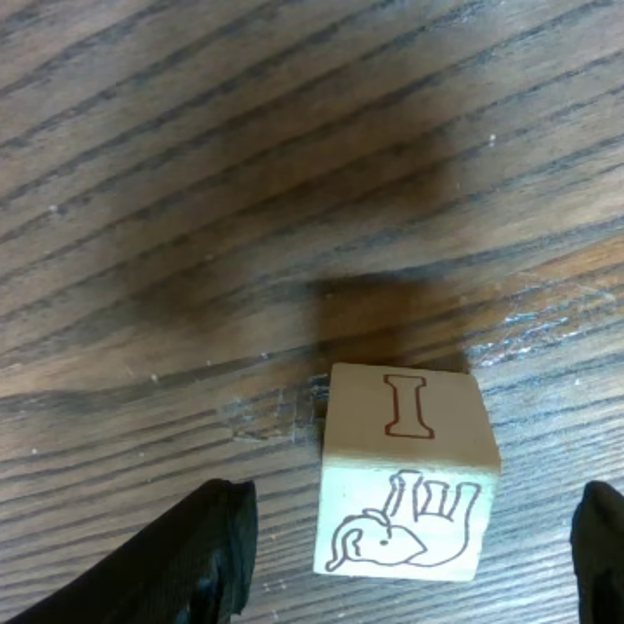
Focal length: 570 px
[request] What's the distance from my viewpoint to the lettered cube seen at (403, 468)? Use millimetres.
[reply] About 93 mm.
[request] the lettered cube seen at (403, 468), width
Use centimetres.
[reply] About 3.0 cm.
